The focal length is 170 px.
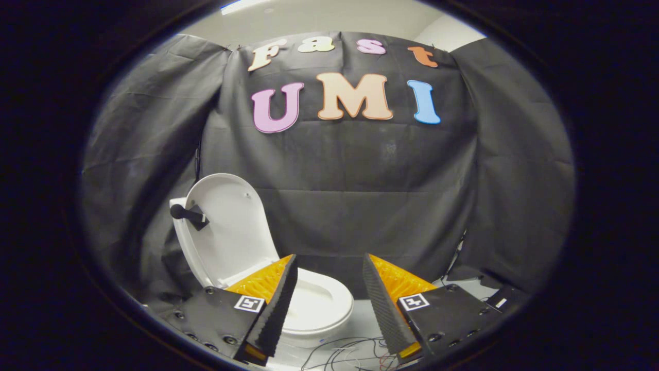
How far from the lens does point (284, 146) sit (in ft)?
2.489

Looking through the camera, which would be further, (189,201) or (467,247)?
(467,247)

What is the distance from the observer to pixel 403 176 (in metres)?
0.760

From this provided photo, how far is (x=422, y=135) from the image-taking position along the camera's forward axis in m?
0.705

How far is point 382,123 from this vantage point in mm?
701

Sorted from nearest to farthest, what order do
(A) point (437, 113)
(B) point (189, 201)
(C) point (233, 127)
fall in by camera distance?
(B) point (189, 201), (A) point (437, 113), (C) point (233, 127)

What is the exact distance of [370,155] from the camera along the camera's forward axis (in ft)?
2.427

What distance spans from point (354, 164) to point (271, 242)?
1.755 feet

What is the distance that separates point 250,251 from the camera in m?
0.579

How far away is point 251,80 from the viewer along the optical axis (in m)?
0.693

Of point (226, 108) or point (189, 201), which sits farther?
point (226, 108)

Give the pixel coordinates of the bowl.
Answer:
(319, 304)

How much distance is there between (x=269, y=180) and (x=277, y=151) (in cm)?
16.7

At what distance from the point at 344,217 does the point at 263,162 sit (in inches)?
19.84

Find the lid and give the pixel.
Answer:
(226, 226)

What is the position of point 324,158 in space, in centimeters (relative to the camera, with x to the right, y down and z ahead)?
(-4.2, -17.7, 75.7)

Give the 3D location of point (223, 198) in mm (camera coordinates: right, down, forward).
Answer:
(-380, 23, 495)

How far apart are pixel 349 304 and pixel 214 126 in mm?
1135

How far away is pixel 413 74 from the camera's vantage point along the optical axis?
628 millimetres
